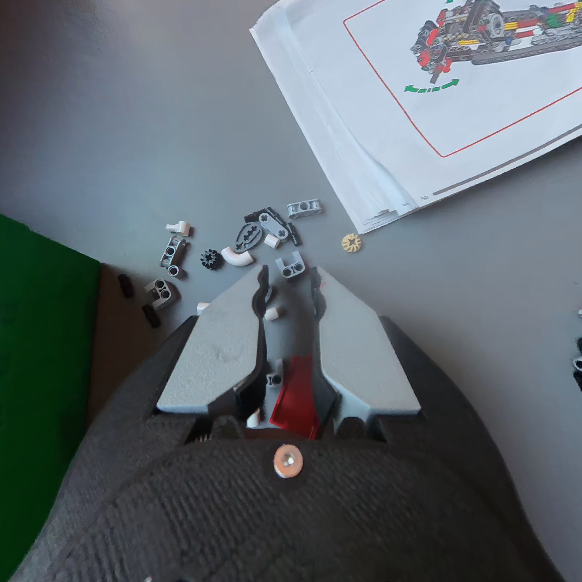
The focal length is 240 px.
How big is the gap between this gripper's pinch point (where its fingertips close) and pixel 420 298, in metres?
0.09

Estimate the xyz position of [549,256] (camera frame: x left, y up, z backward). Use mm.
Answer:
(-164, 22, -155)

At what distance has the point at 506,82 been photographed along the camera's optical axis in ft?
0.53

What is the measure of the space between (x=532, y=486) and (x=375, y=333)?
150 mm

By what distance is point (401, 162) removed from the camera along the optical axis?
0.16 meters

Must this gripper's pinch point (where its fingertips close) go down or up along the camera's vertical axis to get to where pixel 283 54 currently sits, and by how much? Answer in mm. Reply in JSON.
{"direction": "up", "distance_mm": 164}

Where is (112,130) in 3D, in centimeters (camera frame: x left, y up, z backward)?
(13.6, 12.2, -18.6)

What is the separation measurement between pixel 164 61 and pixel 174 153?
8.2cm

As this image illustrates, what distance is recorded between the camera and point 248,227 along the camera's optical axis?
16.6 cm

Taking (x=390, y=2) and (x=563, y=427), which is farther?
(x=390, y=2)

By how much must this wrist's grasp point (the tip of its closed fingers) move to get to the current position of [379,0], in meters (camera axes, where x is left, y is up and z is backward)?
(-0.066, 0.201, -0.029)

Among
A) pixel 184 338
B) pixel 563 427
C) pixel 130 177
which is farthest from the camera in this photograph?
pixel 130 177

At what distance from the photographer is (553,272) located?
153mm

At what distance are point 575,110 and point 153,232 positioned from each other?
0.28m

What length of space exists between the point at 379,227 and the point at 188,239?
5.18 inches

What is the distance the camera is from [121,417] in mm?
61

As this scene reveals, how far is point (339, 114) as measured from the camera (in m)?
0.17

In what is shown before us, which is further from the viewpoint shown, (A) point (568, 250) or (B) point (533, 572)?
(A) point (568, 250)

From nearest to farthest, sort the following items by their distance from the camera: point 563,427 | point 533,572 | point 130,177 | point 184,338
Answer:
point 533,572
point 184,338
point 563,427
point 130,177

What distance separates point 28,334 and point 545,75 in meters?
0.34

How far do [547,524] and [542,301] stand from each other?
0.405ft

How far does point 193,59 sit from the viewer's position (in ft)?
0.63

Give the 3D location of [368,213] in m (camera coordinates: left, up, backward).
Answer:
(-0.052, 0.051, -0.163)

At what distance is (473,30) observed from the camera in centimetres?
17.0

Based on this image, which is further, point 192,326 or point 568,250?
point 568,250

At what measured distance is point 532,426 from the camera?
0.14 meters

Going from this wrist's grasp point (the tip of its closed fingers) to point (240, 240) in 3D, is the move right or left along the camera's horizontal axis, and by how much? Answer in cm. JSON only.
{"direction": "left", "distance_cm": 3.4}
